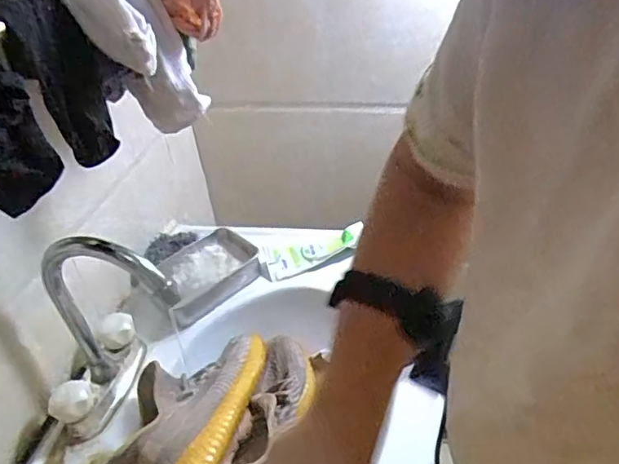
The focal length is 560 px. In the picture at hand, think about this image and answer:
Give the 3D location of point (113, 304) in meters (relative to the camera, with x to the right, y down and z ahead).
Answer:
(-0.262, 0.098, 0.763)

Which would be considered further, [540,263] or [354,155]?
[354,155]

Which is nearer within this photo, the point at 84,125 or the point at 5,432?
the point at 84,125

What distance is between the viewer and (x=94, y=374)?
0.64 metres

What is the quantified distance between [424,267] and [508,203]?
13.9cm

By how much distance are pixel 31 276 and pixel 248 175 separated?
0.41 m

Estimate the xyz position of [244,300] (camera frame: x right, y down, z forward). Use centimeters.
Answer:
(-8.7, 9.2, 75.3)

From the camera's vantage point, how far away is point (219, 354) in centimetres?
73.4

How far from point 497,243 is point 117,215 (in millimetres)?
640

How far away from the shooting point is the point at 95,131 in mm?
502

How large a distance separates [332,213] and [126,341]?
19.81 inches

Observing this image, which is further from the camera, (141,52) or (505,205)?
(141,52)

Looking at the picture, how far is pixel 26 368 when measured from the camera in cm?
60.8

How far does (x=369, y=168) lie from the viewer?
1031mm

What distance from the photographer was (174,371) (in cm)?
70.6

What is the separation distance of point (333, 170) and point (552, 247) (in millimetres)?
798

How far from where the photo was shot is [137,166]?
78.7 cm

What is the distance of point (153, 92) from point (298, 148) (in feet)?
1.31

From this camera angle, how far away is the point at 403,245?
376 mm

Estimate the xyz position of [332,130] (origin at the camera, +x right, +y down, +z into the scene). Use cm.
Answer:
(3.9, -16.9, 93.4)

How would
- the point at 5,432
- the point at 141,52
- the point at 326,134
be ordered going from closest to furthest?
the point at 141,52
the point at 5,432
the point at 326,134

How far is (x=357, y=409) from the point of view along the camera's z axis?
0.37 metres

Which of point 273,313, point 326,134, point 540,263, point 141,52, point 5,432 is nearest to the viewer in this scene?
point 540,263
